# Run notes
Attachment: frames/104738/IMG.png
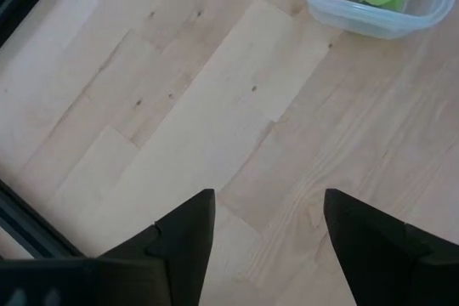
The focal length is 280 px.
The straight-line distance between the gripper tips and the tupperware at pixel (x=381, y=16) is 19.2 centimetres.
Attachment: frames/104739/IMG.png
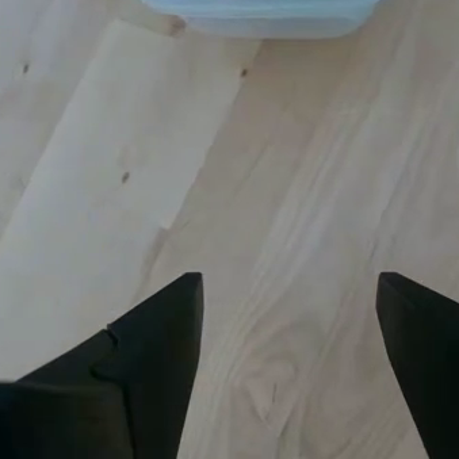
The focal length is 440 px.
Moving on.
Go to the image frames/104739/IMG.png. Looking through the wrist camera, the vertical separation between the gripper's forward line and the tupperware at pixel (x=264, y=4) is 7.7 centimetres up.
